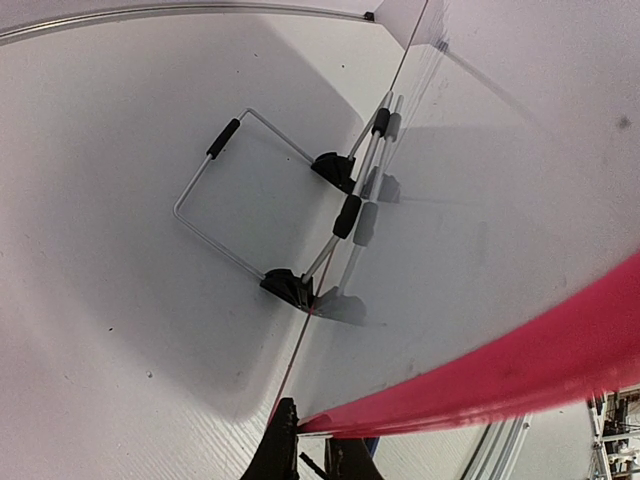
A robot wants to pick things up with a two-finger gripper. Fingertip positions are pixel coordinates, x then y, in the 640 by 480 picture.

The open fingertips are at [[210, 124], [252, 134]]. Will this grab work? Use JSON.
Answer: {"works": false, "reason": "slips"}

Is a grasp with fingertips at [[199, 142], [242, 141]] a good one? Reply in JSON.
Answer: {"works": false, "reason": "slips"}

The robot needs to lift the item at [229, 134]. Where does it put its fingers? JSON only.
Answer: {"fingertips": [[211, 130], [237, 147]]}

